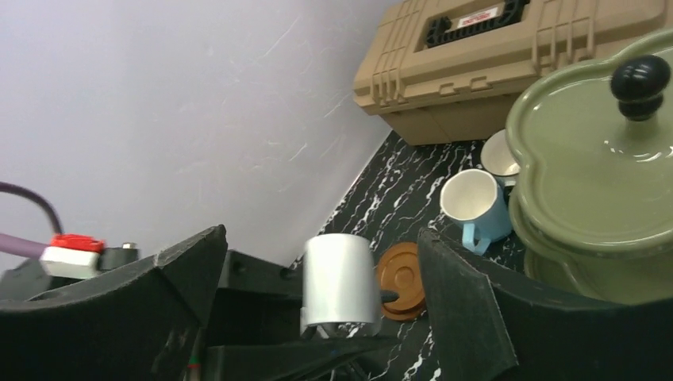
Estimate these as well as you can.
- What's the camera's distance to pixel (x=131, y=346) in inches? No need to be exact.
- I'd say 3 inches.
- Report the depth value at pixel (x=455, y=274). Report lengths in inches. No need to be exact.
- Depth: 4 inches.
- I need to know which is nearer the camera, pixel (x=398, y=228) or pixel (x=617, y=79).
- Pixel (x=617, y=79) is closer to the camera.
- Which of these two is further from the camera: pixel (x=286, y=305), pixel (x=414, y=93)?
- Pixel (x=414, y=93), I'd say.
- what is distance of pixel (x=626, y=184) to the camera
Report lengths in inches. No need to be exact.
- About 10 inches from the camera.
